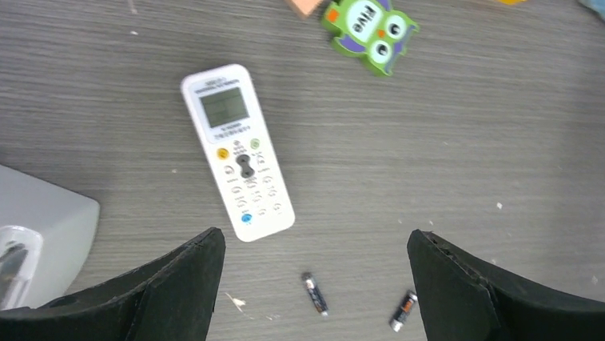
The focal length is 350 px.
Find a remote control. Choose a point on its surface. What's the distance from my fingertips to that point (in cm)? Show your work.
Where the fingertips would meet: at (321, 235), depth ≈ 14.9 cm
Remote control: at (217, 90), depth ≈ 24.5 cm
Forward = object depth - fingertip depth = 24.5 - 14.9 = 9.6 cm
Right of the fingertips ≈ -7.6 cm
Down from the fingertips ≈ -9.2 cm
Straight-line distance = √(forward² + right² + down²) = √(9.6² + (-7.6)² + (-9.2)²) = 15.3 cm
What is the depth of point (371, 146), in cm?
30.9
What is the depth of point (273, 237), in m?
0.303
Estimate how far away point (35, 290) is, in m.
0.212
